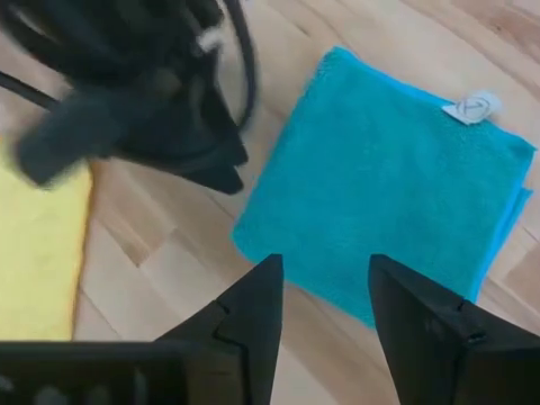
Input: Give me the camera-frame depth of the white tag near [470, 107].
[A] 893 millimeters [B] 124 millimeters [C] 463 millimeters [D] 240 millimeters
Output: D
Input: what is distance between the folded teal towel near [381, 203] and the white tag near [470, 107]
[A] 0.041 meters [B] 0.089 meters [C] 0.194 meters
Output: B
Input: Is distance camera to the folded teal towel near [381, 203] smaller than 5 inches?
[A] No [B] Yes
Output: A
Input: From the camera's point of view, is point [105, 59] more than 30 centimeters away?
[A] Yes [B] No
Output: B
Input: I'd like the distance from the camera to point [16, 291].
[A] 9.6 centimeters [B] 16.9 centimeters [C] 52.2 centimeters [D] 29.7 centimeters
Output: D
